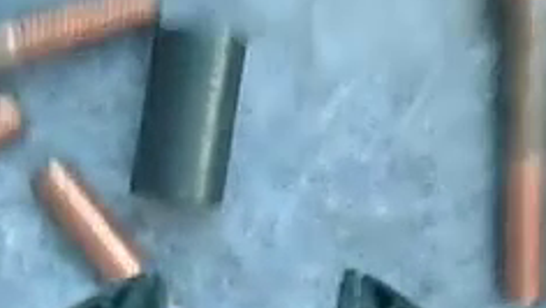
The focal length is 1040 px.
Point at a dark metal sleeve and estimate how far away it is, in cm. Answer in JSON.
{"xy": [193, 98], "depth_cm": 19.4}
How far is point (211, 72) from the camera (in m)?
0.195
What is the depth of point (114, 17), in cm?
20.2
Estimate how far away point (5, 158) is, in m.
0.203
